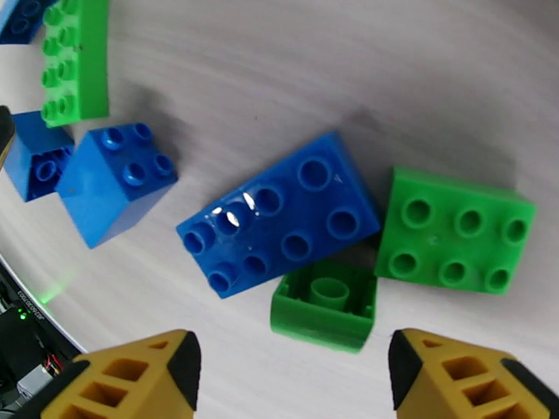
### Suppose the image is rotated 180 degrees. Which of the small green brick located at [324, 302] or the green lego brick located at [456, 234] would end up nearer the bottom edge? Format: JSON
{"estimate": "the green lego brick"}

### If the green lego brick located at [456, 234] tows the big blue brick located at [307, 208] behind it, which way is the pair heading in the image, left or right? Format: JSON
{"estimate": "right"}

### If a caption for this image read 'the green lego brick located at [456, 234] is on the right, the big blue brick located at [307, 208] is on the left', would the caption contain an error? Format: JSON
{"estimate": "no"}

